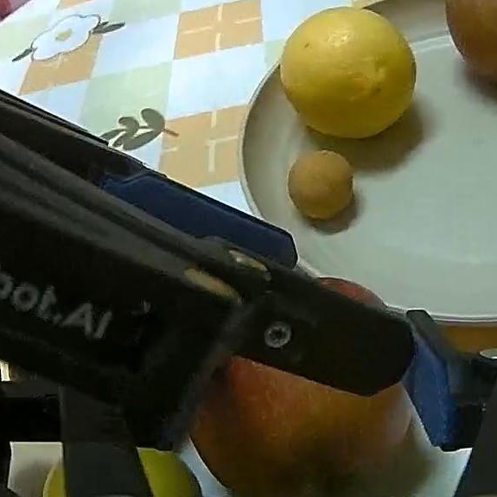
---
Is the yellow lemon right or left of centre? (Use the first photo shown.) right
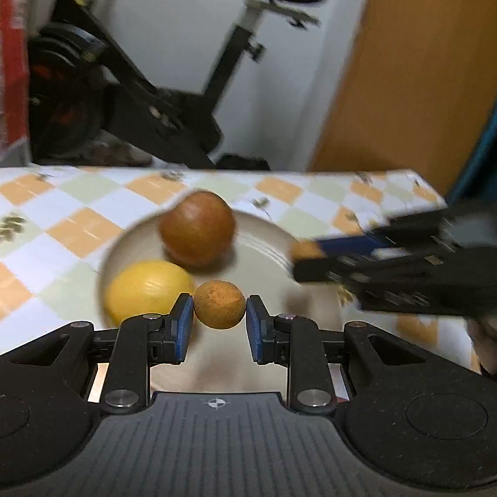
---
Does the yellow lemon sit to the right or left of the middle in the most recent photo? left
